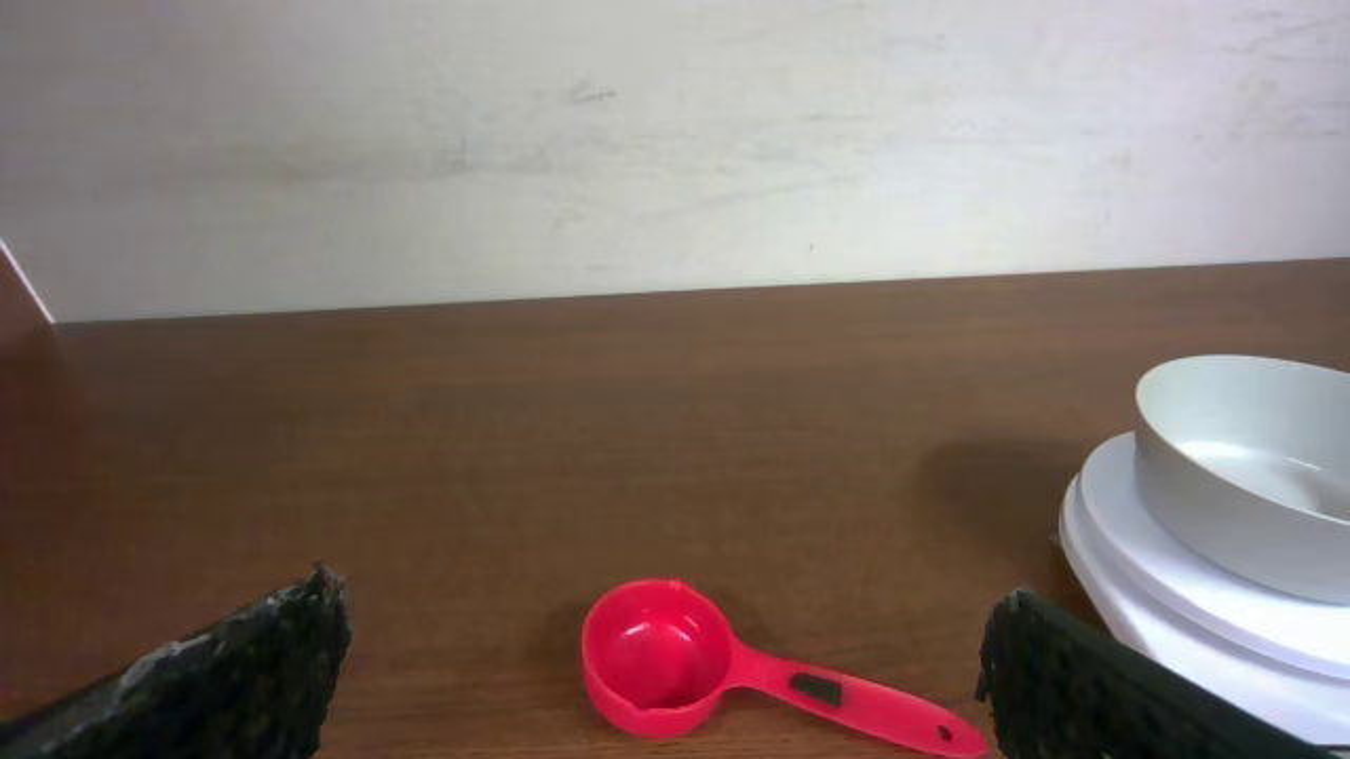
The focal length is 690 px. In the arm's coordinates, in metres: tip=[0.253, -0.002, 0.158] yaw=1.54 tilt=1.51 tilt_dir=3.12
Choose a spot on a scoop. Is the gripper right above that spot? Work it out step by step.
Scoop: pixel (667, 660)
Going straight down, the gripper lands: below the picture
Error right in the picture ≈ -0.013 m
Error up in the picture ≈ 0.121 m
Picture right, in the arm's axes = (cos(yaw), sin(yaw)) = (cos(1.54), sin(1.54)) = (0.031, 1.000)
Picture up, in the arm's axes = (-sin(yaw), cos(yaw)) = (-1.000, 0.031)
Move = error right × picture right + error up × picture up = -0.013 × (0.031, 1.000) + 0.121 × (-1.000, 0.031) = (-0.121, -0.009) m
New position = tip + move = (0.253, -0.002) + (-0.121, -0.009) = (0.132, -0.011) m
Distance to move = √((-0.121)² + (-0.009)²) = 0.121 m
Lined up (within 0.02 m)? 0.121 ≥ 0.02, so no
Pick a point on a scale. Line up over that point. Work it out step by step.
Scale: pixel (1254, 641)
Going straight down, the gripper lands: below the picture
Error right in the picture ≈ 0.202 m
Error up in the picture ≈ 0.101 m
Picture right, in the arm's axes = (cos(yaw), sin(yaw)) = (cos(1.54), sin(1.54)) = (0.031, 1.000)
Picture up, in the arm's axes = (-sin(yaw), cos(yaw)) = (-1.000, 0.031)
Move = error right × picture right + error up × picture up = 0.202 × (0.031, 1.000) + 0.101 × (-1.000, 0.031) = (-0.095, 0.205) m
New position = tip + move = (0.253, -0.002) + (-0.095, 0.205) = (0.158, 0.203) m
Distance to move = √((-0.095)² + 0.205²) = 0.226 m
Lined up to begin with (within 0.02 m)? 0.226 ≥ 0.02, so no
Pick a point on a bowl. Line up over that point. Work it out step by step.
Bowl: pixel (1245, 414)
Going straight down, the gripper lands: below the picture
Error right in the picture ≈ 0.259 m
Error up in the picture ≈ 0.201 m
Picture right, in the arm's axes = (cos(yaw), sin(yaw)) = (cos(1.54), sin(1.54)) = (0.031, 1.000)
Picture up, in the arm's axes = (-sin(yaw), cos(yaw)) = (-1.000, 0.031)
Move = error right × picture right + error up × picture up = 0.259 × (0.031, 1.000) + 0.201 × (-1.000, 0.031) = (-0.193, 0.265) m
New position = tip + move = (0.253, -0.002) + (-0.193, 0.265) = (0.060, 0.263) m
Distance to move = √((-0.193)² + 0.265²) = 0.328 m
Lined up to begin with (within 0.02 m)? 0.328 ≥ 0.02, so no
